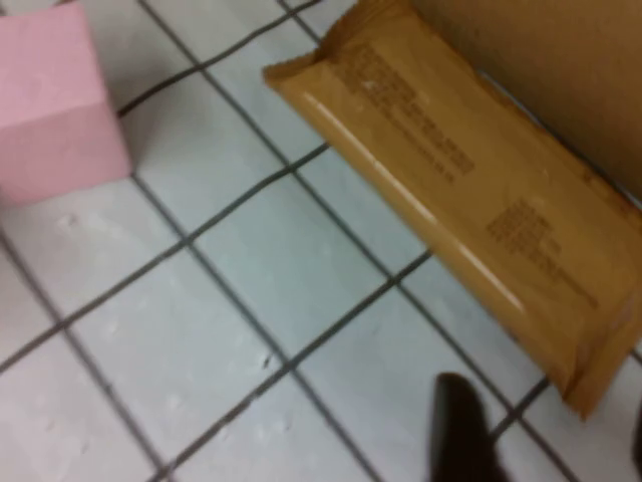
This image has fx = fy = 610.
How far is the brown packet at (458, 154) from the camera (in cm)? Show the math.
Physical size ≈ 13.3 cm
Endpoints: (336, 23), (635, 342)
Size in pixels = √((635 - 336)² + (342 - 23)²) = 437 px
Depth = focal length · physical size / size in pixels = 610 · 13.3 / 437 = 18.6 cm
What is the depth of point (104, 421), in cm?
15.7
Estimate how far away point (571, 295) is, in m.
0.170
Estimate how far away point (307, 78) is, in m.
0.190
